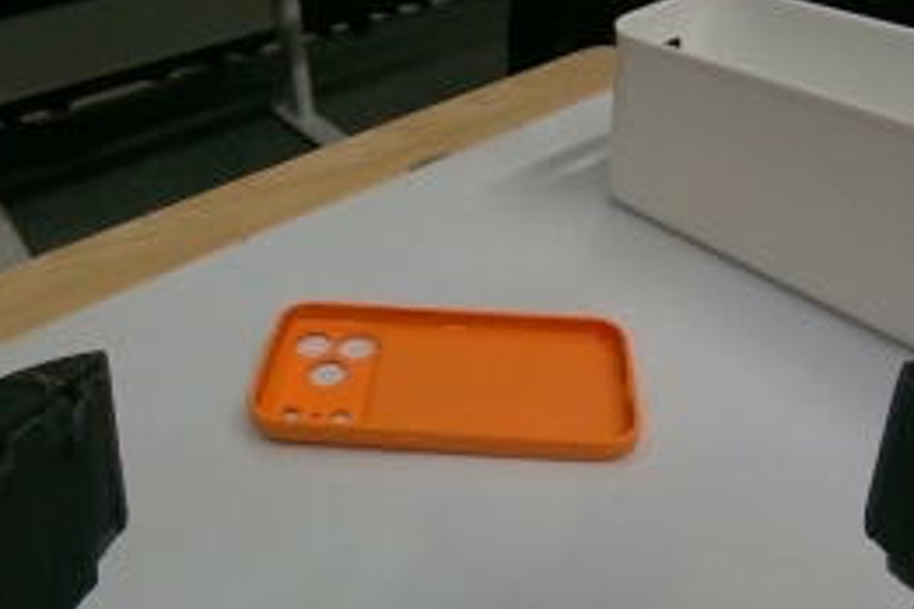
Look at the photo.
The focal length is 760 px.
What would a ruler say the orange phone case is, lengthwise? Answer in cm. No need to be exact. Leave out the unit.
Answer: 16
How far from the camera would you say the orange phone case is? Answer in cm. No need to be exact. Leave out the unit.
Answer: 32
